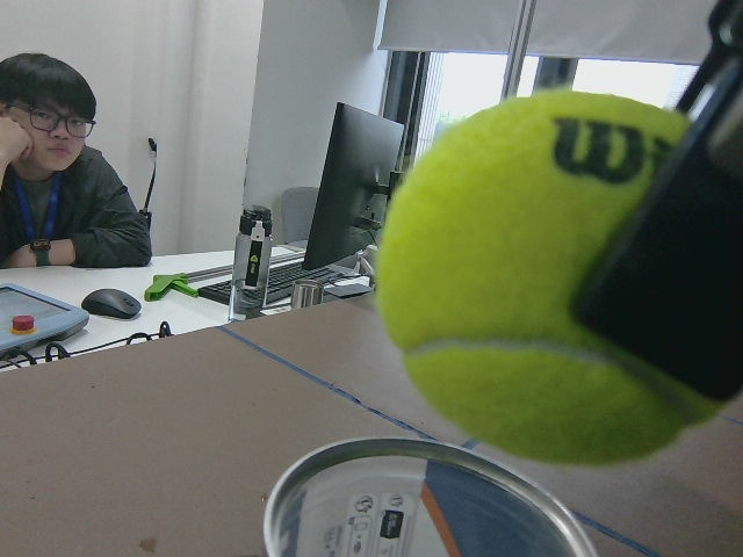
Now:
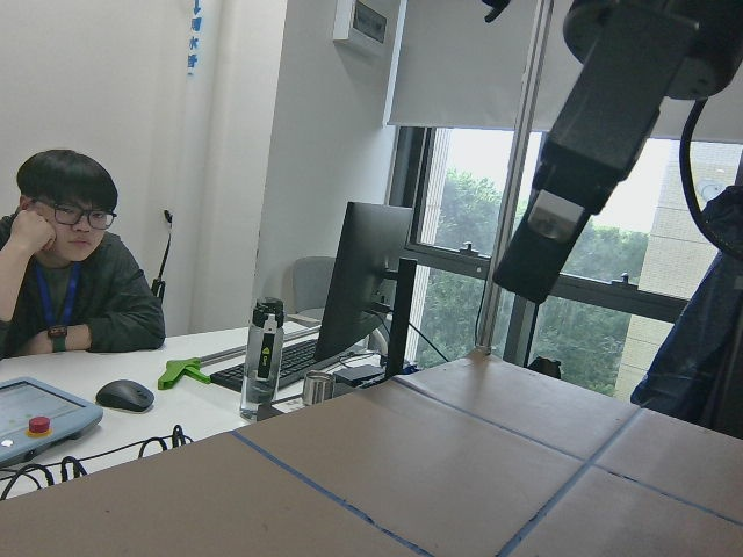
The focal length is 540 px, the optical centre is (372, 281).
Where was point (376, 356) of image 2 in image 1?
[365, 278]
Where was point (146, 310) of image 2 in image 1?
[132, 227]
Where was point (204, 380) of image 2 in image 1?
[192, 293]
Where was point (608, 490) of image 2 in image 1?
hidden
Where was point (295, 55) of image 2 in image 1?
out of view
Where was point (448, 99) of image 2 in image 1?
[442, 22]
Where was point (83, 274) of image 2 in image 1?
[64, 188]
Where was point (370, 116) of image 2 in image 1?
[361, 40]
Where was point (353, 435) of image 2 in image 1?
[341, 333]
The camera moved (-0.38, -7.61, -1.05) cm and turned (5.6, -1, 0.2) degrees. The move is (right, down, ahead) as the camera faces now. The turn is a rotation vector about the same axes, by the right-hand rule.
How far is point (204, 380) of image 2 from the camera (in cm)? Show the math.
In image 1: (192, 293)
Lens distortion: small
With the camera's turn undone = (192, 293) rotated by (-5.6, 1, -0.2) degrees = (201, 346)
Shift in y = 346 - 380 = -34 px
Pixels from centre = 346 - 281 = 65 px
Depth = (focal length * move down - pixels from centre * move ahead) / shift = (540 * (-7.61) - 65 * (-1.05)) / (-34) = (-4109.4 - (-68.25)) / (-34) = -4041.15 / (-34) = 118.9 cm
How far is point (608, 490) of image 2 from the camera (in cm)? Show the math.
In image 1: hidden, so can't triangulate
Depth by eye: about 77.7 cm
